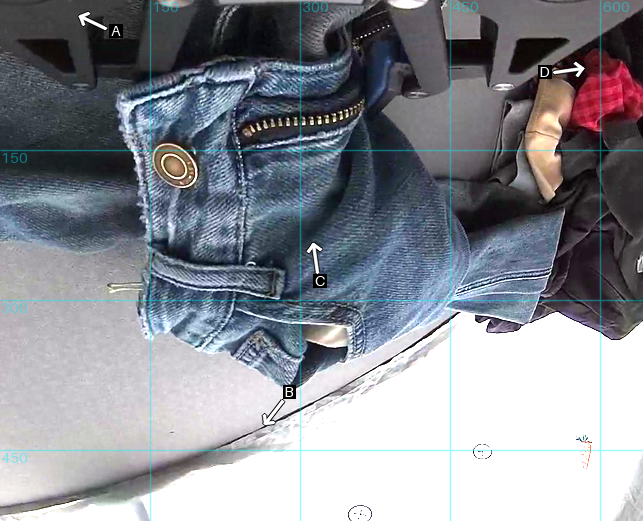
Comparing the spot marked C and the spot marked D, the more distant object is the spot marked D.
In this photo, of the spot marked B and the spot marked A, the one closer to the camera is the spot marked A.
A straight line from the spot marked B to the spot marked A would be 44.9cm long.
